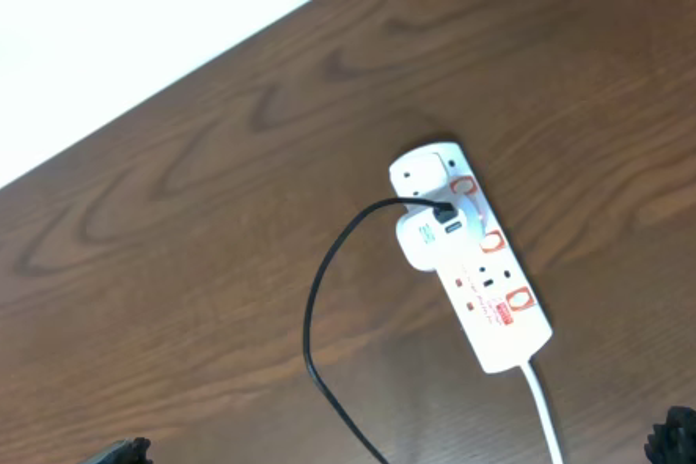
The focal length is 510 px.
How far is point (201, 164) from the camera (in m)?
0.54
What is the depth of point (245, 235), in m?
0.52
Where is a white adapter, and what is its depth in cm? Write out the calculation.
Pixel: (456, 246)
Opposite edges: (408, 152), (516, 365)
Size in pixels = √((516 - 408)² + (365 - 152)²) = 239 px
Real size ≈ 20.6 cm
Depth = focal length × real size / size in pixels = 510 × 20.6 / 239 = 44.0 cm
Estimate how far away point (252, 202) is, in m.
0.52
